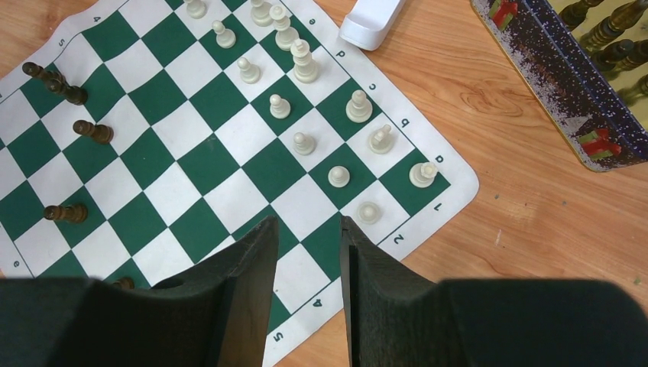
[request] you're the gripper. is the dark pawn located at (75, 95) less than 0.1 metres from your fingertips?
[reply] no
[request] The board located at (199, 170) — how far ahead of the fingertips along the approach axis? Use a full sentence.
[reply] To be level with the board located at (199, 170), the gripper must still advance 0.092 metres.
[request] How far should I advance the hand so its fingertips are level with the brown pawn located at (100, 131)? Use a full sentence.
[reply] The forward distance from the fingertips along the gripper's axis to the brown pawn located at (100, 131) is 0.116 metres.
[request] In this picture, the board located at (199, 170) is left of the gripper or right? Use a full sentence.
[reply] To bring the tool in line with the board located at (199, 170), nudge it left.
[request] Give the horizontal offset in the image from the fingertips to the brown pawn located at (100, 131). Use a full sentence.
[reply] Relative to the jaws, the side-to-side position of the brown pawn located at (100, 131) is 0.171 metres to the left.
